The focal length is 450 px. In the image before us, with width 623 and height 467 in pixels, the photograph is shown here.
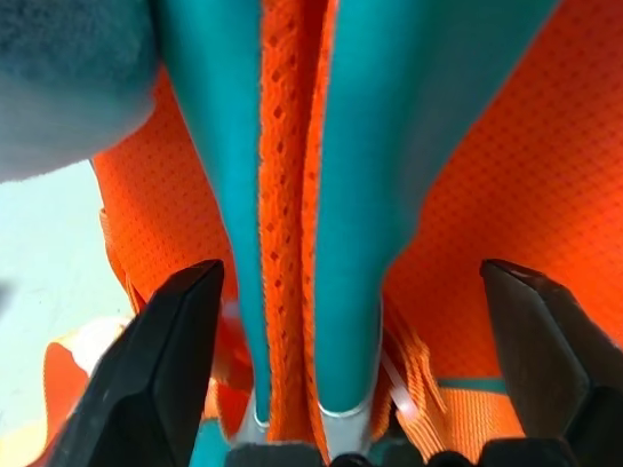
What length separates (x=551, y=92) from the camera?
0.10 meters

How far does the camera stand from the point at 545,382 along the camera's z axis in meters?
0.09

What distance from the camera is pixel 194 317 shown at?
0.10 m

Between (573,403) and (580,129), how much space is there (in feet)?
0.20

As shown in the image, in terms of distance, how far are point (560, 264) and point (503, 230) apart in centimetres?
1.9

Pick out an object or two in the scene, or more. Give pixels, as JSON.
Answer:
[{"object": "teal-edged orange strap", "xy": [301, 145]}]

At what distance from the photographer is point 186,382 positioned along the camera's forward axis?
0.09 m

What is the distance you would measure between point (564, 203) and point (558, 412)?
54mm

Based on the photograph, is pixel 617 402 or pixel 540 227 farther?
pixel 540 227

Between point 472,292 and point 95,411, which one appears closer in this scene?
point 95,411

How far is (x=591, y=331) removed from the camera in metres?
0.08

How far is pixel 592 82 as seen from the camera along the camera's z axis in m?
0.10

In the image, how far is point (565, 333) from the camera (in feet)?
0.27

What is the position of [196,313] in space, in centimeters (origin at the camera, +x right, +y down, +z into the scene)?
(-2.6, 1.8, 10.0)

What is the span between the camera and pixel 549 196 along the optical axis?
11.1cm

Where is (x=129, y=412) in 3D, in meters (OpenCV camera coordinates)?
(-0.030, 0.030, 0.073)

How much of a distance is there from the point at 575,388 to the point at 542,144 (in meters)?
0.06

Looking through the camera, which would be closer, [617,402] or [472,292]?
[617,402]
